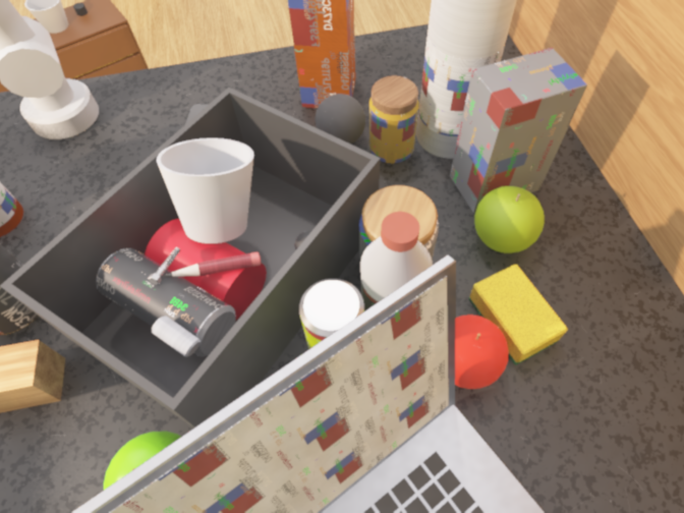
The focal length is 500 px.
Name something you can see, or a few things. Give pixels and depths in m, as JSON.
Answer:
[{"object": "cylinder", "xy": [175, 336], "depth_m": 0.438}, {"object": "bolt", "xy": [160, 272], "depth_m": 0.477}]

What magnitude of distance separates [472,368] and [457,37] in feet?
1.112

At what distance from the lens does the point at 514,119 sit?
49.4cm

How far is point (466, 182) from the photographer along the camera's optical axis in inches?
23.95

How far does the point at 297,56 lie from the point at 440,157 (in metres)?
0.228

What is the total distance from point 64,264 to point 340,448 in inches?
12.30

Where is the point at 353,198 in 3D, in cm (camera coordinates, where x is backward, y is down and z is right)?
(-50.2, -5.8, 1.2)

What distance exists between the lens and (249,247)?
1.971ft

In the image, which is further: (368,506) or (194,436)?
(368,506)

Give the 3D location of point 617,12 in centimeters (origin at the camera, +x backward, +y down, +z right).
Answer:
(-55.4, -27.9, 31.5)

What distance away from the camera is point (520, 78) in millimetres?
498

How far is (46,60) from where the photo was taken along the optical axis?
2.047ft

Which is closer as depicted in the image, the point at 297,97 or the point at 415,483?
the point at 415,483

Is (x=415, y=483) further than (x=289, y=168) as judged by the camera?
No

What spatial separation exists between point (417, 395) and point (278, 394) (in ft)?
0.534

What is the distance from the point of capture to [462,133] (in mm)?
576

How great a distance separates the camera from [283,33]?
2.235 m

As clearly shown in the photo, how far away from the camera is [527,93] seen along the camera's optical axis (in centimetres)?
48.7
